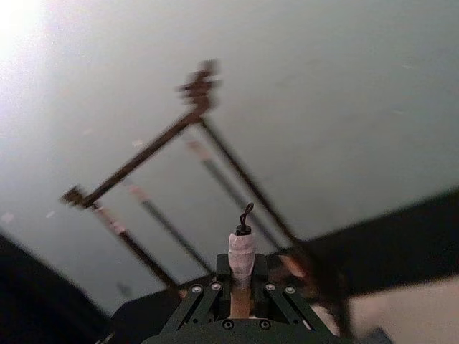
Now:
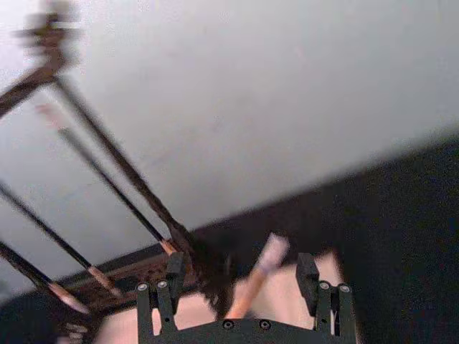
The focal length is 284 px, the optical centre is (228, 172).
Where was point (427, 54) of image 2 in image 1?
out of view
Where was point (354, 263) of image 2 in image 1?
out of view
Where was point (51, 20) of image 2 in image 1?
[203, 76]
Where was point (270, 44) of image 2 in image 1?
[376, 61]
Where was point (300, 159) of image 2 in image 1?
[411, 171]
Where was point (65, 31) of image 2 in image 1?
[213, 83]
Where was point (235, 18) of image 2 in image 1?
[340, 43]
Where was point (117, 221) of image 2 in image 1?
[224, 234]
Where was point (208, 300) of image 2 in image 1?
[328, 312]
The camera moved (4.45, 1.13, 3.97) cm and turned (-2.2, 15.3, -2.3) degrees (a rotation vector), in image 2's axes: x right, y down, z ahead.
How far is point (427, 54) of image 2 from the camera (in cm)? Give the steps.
Match in image 1: out of view, so can't triangulate
Depth by eye ≈ 36.1 cm
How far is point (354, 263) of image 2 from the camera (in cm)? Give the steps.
Match in image 1: out of view, so can't triangulate
Depth by eye ≈ 33.4 cm
